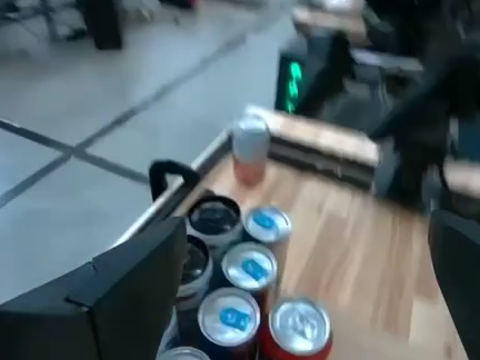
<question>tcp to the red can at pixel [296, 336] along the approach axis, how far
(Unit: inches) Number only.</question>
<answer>5.6</answer>
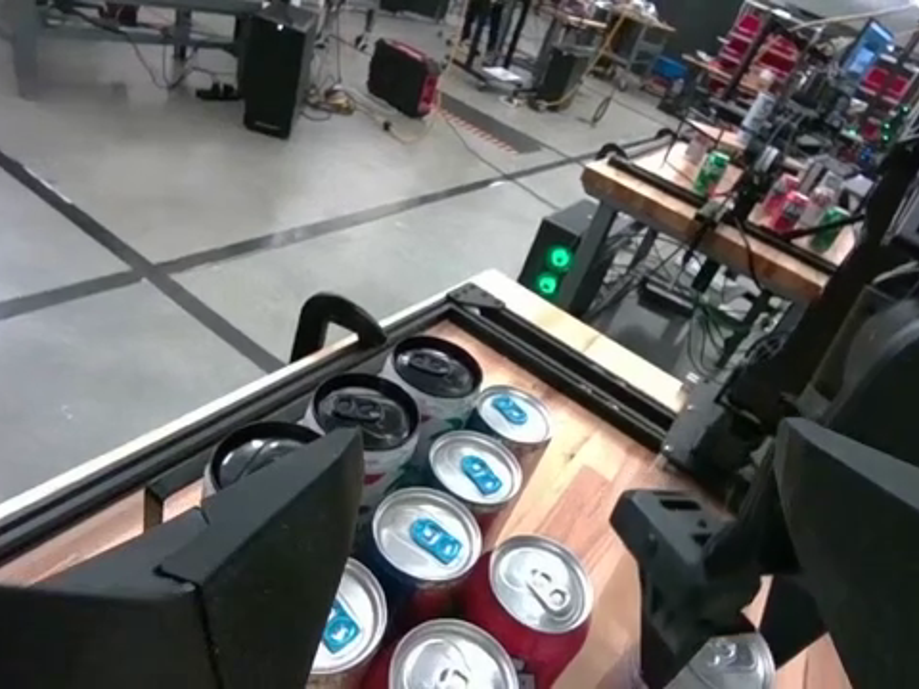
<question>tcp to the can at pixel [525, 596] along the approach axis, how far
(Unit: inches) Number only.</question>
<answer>5.5</answer>
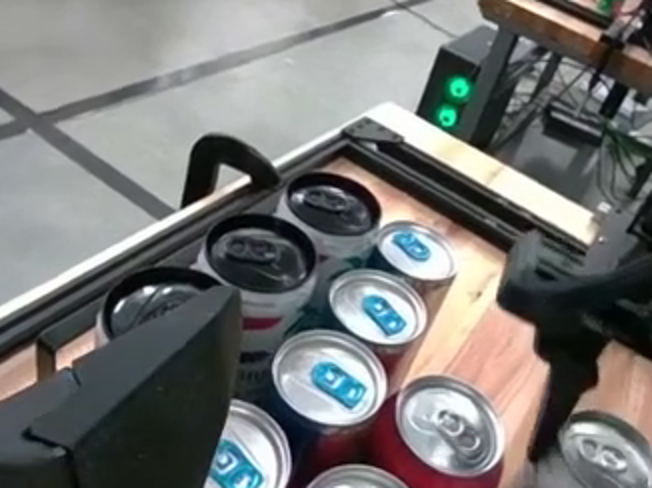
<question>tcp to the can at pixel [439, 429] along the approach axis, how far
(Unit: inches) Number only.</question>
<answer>5.8</answer>
